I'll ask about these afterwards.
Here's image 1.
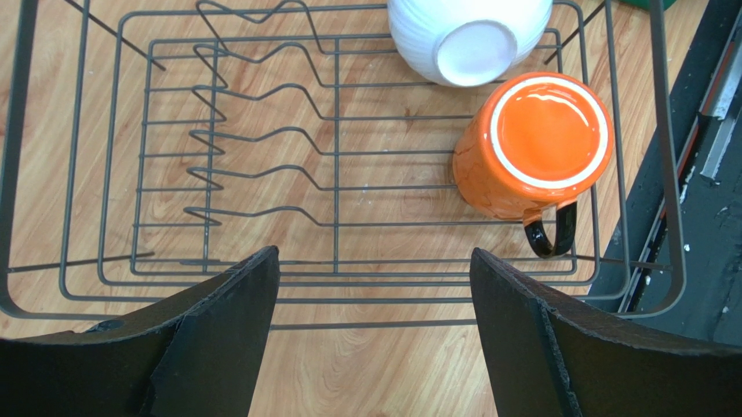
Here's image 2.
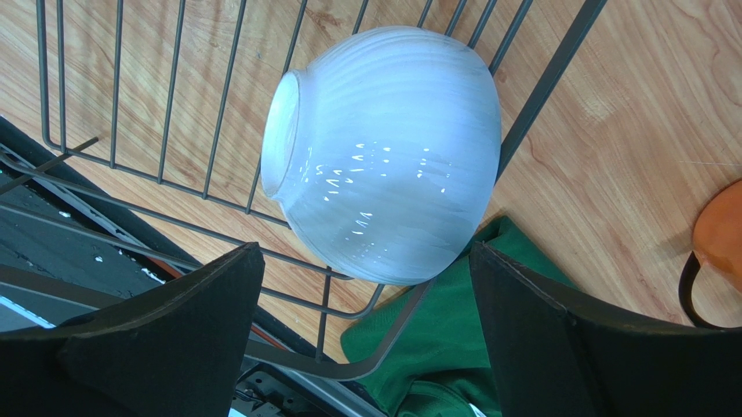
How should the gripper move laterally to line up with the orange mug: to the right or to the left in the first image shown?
Right
